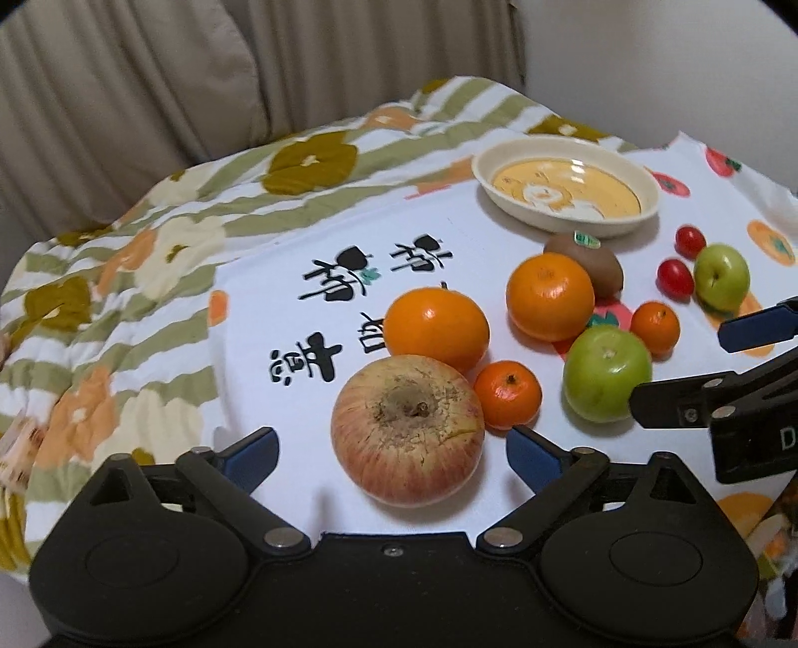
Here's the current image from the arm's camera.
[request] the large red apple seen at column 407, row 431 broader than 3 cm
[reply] yes
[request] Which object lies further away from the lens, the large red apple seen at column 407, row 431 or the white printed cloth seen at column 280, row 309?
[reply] The white printed cloth lies farther out.
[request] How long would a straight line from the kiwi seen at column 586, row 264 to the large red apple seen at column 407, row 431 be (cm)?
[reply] It comes to 17.7 cm.
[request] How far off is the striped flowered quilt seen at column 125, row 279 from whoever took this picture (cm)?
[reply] It's roughly 72.9 cm from the lens.
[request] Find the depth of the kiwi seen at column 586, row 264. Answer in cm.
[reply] Around 22.9 cm.
